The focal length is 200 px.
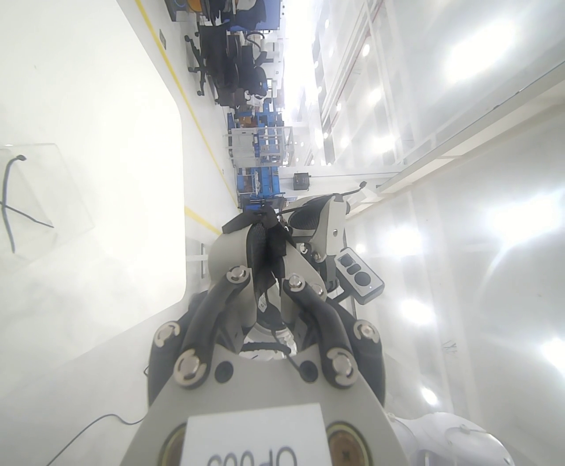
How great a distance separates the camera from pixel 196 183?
8.938 feet

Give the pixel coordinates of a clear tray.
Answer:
(66, 185)

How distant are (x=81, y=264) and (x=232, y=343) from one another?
29.0cm

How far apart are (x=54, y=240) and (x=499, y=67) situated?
17.639 feet

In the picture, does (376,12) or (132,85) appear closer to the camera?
(132,85)

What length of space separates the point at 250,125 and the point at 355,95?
10.685 feet

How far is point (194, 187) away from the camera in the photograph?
2.685 metres

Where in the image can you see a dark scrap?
[233,227]

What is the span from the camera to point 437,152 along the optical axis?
3976 millimetres

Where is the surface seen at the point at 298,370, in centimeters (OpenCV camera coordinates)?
(0.8, 4.3, 6.1)

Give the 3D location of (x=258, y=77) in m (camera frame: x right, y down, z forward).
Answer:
(-0.224, -2.597, 3.320)

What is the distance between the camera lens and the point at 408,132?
4.502 meters

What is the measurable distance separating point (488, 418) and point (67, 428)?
228.82 inches

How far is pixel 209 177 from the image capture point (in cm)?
337.3

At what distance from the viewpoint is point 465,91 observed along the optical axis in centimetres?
347.2

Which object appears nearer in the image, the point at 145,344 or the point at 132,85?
the point at 132,85

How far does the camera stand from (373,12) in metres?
4.640

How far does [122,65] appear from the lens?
365mm

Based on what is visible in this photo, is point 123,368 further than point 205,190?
No
